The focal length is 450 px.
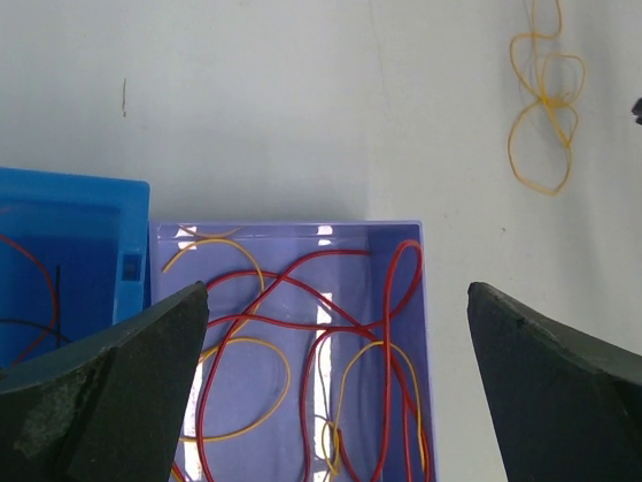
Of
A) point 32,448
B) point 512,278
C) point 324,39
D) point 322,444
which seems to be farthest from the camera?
point 512,278

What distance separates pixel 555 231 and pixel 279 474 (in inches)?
13.65

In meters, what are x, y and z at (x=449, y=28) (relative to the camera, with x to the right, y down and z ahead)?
(0.122, -0.202, 0.418)

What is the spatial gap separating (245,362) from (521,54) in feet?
1.338

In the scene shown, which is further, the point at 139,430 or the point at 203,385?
the point at 203,385

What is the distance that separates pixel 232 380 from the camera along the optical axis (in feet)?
0.994

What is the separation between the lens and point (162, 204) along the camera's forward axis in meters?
0.299

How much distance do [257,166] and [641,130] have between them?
0.490 m

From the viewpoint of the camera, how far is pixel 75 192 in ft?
0.599

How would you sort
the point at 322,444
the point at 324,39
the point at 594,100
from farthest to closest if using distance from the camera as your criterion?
the point at 594,100
the point at 324,39
the point at 322,444

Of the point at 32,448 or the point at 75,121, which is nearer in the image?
the point at 32,448

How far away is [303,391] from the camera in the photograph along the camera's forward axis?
321 mm

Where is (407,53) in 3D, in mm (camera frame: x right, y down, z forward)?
(77, -167, 393)

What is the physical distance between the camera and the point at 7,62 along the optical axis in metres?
0.272

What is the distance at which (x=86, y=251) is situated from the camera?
0.273m

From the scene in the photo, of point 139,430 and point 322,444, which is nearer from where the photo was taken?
point 139,430

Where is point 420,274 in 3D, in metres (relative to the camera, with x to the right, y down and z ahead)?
(0.066, 0.022, 0.291)

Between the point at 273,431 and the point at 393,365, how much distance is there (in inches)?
3.72

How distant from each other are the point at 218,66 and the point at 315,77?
0.076 m

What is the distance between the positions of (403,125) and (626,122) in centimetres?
32.6

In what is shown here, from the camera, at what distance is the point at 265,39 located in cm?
34.1

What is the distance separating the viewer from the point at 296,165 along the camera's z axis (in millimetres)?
341

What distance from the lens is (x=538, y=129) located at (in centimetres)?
45.3
